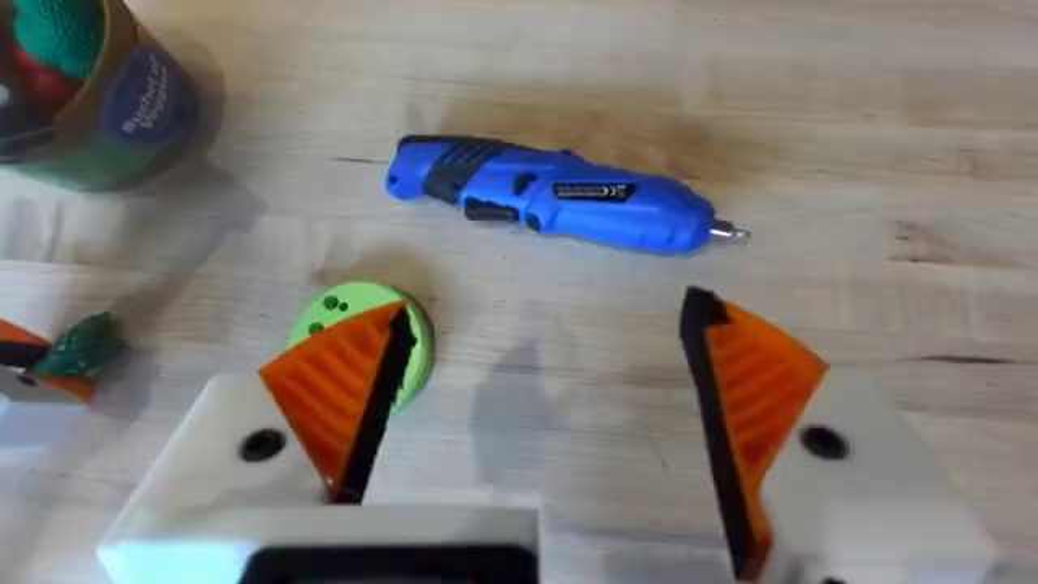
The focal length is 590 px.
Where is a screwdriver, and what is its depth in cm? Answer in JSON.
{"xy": [552, 195], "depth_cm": 36.2}
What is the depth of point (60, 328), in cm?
41.8
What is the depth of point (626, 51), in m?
0.427
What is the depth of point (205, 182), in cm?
43.4
